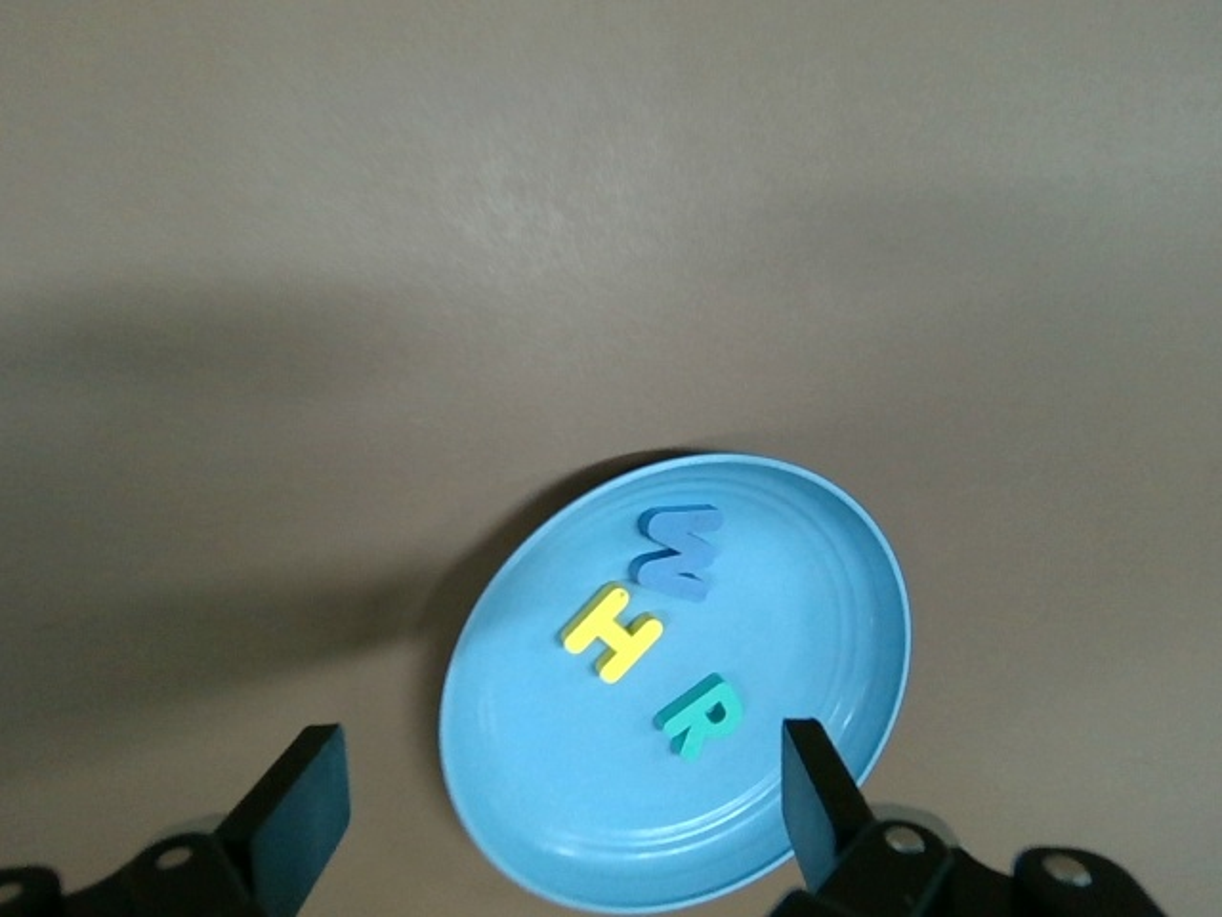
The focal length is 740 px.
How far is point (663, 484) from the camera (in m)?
0.280
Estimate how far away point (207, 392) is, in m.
0.234
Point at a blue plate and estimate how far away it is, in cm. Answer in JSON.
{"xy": [764, 593], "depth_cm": 31.2}
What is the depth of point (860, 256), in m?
0.294
